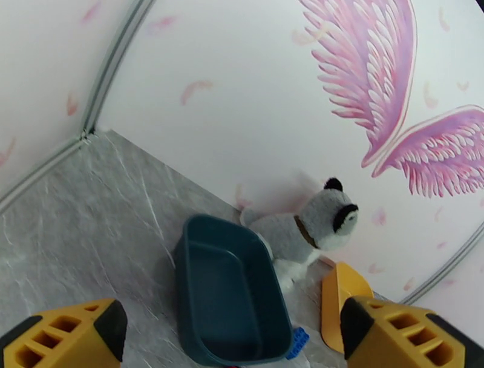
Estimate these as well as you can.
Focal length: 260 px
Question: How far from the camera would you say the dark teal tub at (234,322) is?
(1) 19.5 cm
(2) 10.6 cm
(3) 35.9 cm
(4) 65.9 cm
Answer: (3) 35.9 cm

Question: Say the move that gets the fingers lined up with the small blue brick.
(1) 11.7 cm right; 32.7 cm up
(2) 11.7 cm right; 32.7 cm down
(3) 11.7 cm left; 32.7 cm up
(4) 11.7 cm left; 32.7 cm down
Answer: (2) 11.7 cm right; 32.7 cm down

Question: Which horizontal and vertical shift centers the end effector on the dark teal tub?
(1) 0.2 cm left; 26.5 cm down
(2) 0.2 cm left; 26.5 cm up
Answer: (1) 0.2 cm left; 26.5 cm down

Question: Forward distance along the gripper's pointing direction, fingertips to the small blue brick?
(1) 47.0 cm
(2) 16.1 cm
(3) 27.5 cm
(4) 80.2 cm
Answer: (2) 16.1 cm

